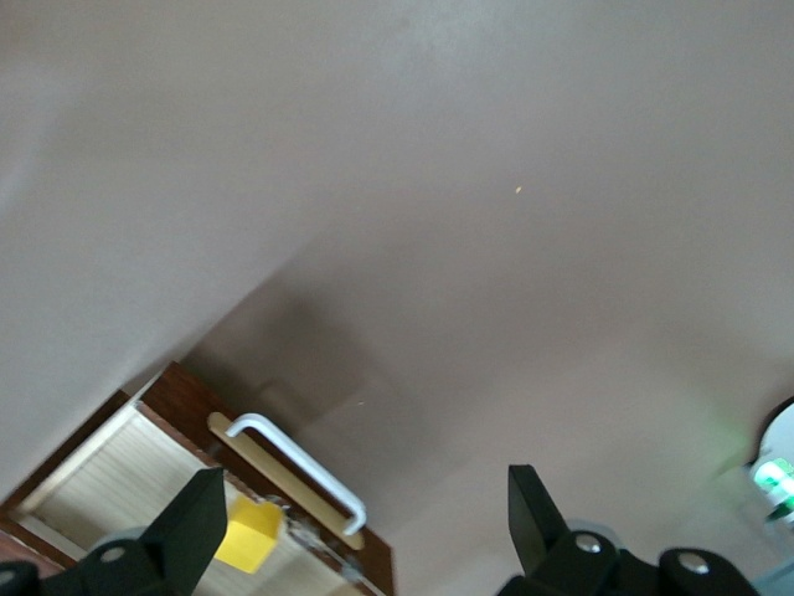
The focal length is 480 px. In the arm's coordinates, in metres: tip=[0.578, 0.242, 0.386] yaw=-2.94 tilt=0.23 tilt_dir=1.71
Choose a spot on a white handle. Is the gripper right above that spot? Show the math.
White handle: pixel (249, 421)
Spot straight below the gripper: (391, 233)
Gap right in the image: about -0.130 m
Gap up in the image: about -0.143 m
Image right, in the arm's axes = (cos(yaw), sin(yaw)) = (cos(-2.94), sin(-2.94)) = (-0.980, -0.200)
Image up, in the arm's axes = (-sin(yaw), cos(yaw)) = (0.200, -0.980)
Move = gap right * image right + gap up * image up = -0.130 * (-0.980, -0.200) + (-0.143) * (0.200, -0.980) = (0.099, 0.166) m
Target = tip + move = (0.578, 0.242) + (0.099, 0.166) = (0.677, 0.408) m
Length of the move = sqrt(0.099^2 + 0.166^2) = 0.193 m
Lined up (within 0.02 m)? 0.193 >= 0.02, so no
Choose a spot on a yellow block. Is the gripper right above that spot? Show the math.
Yellow block: pixel (254, 524)
Spot straight below the gripper: (391, 233)
Gap right in the image: about -0.132 m
Gap up in the image: about -0.246 m
Image right, in the arm's axes = (cos(yaw), sin(yaw)) = (cos(-2.94), sin(-2.94)) = (-0.980, -0.200)
Image up, in the arm's axes = (-sin(yaw), cos(yaw)) = (0.200, -0.980)
Move = gap right * image right + gap up * image up = -0.132 * (-0.980, -0.200) + (-0.246) * (0.200, -0.980) = (0.080, 0.267) m
Target = tip + move = (0.578, 0.242) + (0.080, 0.267) = (0.658, 0.509) m
Length of the move = sqrt(0.080^2 + 0.267^2) = 0.279 m
Lined up (within 0.02 m)? 0.279 >= 0.02, so no
